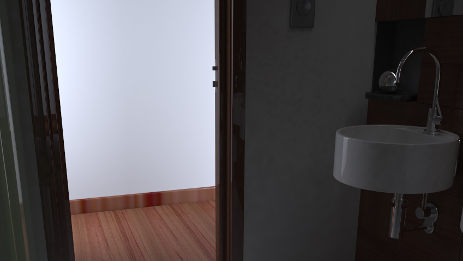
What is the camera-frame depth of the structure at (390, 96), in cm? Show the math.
Edge pixels: (364, 95), (417, 97)
Real size across the line of sight ≈ 22.3 cm
Size in the image = √((417 - 364)² + (97 - 95)²) = 53 px
Focal length ≈ 480 px
Depth = focal length · real size / size in the image = 480 · 22.3 / 53 = 202.0 cm
